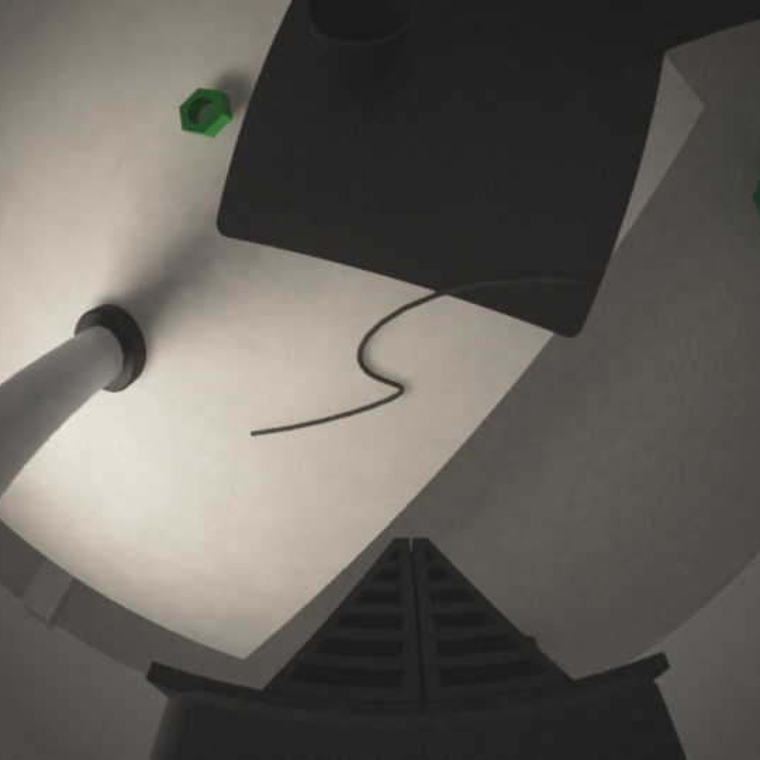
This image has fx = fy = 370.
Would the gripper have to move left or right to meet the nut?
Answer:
left
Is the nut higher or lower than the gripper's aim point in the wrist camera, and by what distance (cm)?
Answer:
up by 21.8 centimeters
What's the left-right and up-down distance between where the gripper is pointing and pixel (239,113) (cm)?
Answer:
left by 13.0 centimeters, then up by 20.8 centimeters
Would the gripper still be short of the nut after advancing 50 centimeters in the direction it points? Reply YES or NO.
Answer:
NO
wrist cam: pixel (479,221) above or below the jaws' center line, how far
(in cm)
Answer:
up by 10.6 centimeters
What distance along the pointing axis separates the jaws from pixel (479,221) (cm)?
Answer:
approx. 22.7 centimeters
